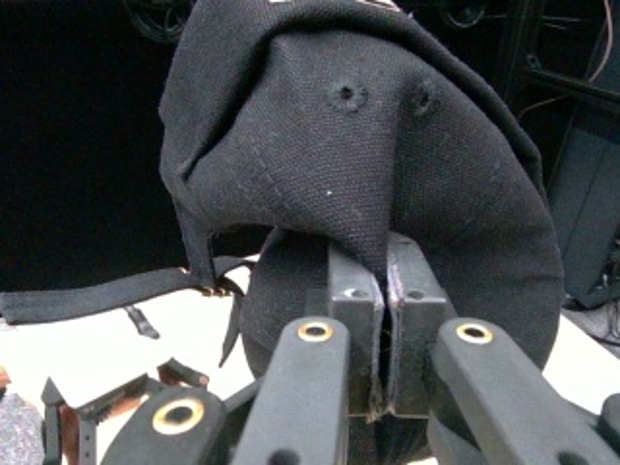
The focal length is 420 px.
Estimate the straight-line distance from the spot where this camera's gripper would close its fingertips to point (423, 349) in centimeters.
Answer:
3.9

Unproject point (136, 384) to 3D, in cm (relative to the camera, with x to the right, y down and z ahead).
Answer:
(-11.8, 10.4, 29.2)

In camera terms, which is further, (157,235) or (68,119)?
(157,235)

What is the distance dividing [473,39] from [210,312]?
1.206 metres

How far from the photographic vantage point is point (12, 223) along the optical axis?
1.111 metres

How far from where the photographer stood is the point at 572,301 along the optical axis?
4.838ft

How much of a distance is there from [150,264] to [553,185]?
4.394ft

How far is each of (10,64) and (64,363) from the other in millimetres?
957

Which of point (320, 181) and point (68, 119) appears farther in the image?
point (68, 119)

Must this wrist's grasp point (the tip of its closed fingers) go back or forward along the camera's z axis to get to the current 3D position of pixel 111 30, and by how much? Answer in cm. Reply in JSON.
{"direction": "forward", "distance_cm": 85.4}

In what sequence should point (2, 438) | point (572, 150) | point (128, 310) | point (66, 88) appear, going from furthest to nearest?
point (572, 150), point (2, 438), point (66, 88), point (128, 310)

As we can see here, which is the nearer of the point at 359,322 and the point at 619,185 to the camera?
the point at 359,322

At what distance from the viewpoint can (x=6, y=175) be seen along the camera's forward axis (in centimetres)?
104.7

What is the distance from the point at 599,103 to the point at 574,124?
174 mm

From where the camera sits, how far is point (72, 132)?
3.429ft

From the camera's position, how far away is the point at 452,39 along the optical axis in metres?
1.275

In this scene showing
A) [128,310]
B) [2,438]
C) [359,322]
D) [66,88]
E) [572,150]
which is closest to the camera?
[359,322]

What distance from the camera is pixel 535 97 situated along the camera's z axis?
4.389ft

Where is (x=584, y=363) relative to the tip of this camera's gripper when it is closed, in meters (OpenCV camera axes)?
(0.306, 0.146, 0.362)

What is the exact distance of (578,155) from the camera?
1.288 m

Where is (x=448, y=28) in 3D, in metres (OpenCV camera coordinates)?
(0.418, -0.615, 1.245)

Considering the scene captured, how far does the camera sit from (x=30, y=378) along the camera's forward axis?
1.002ft

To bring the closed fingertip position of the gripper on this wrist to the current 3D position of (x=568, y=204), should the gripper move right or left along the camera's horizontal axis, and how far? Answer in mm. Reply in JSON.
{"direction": "right", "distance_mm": 851}

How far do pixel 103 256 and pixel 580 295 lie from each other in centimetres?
155.9

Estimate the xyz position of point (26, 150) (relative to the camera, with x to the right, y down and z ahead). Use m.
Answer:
(-0.679, -0.198, 1.031)

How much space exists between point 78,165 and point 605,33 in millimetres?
1452

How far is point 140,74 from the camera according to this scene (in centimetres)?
103.3
